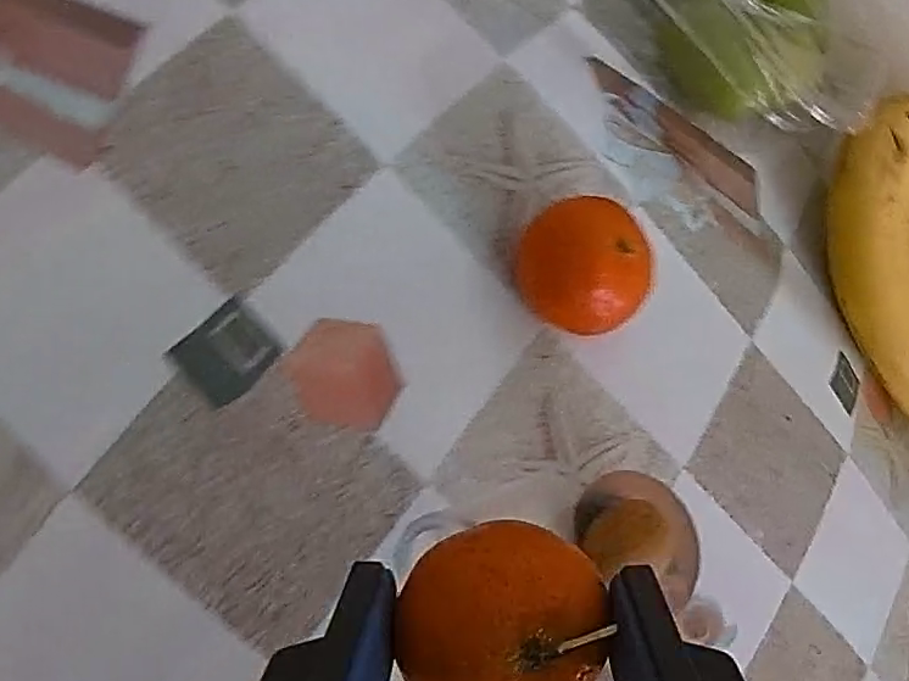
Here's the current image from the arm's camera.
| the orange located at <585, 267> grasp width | 1.5 inches |
